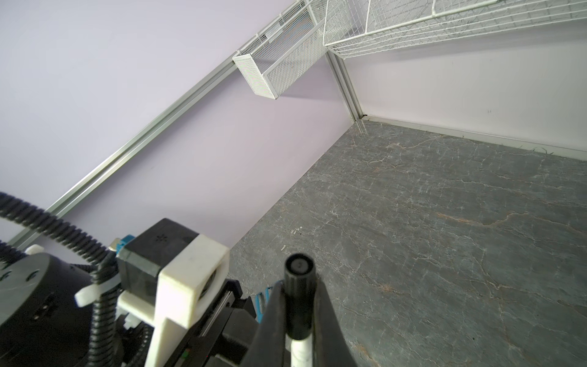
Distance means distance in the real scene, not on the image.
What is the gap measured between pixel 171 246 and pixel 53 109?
22.28 inches

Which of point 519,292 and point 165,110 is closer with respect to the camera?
point 519,292

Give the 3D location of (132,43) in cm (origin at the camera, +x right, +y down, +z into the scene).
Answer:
(-36.1, -27.3, 45.0)

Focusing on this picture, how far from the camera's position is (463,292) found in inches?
12.25

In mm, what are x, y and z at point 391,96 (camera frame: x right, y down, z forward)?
(283, -225, 615)

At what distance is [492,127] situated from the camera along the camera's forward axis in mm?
452

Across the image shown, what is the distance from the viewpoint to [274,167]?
697mm

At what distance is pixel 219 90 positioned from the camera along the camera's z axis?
21.88 inches

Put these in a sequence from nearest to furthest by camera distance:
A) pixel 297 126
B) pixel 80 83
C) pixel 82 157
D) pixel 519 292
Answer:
1. pixel 519 292
2. pixel 80 83
3. pixel 82 157
4. pixel 297 126

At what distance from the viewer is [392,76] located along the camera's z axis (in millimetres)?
571

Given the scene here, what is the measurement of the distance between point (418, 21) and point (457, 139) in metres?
0.330

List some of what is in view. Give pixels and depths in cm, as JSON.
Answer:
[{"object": "black cap", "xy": [300, 279], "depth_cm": 7.7}]

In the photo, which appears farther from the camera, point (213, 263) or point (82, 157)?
point (82, 157)

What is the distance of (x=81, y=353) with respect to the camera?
0.138 m

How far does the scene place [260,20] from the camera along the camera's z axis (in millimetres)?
547

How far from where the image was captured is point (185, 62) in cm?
50.1

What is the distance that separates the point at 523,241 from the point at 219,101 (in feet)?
2.208

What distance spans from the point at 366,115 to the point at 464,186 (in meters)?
0.445
